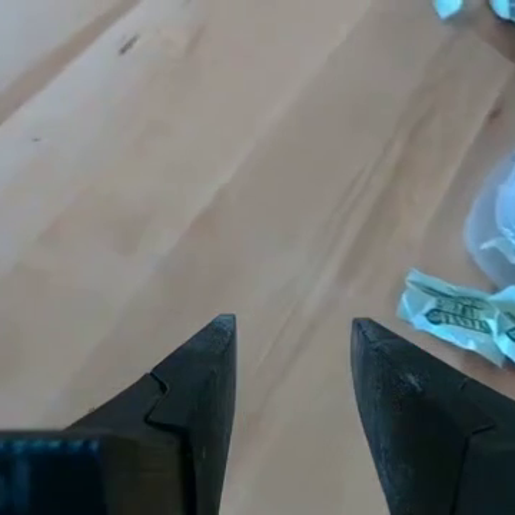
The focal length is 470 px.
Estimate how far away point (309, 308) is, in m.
0.202
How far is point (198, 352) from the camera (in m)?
0.085
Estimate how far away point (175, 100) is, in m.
0.213
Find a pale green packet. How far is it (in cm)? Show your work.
Position in the image: (449, 309)
Endpoints: (405, 290), (495, 331)
Size in the image = √((495 - 405)² + (331 - 290)²) = 99 px
Actual size ≈ 4.8 cm
Depth = focal length × actual size / size in the image = 470 × 4.8 / 99 = 22.8 cm
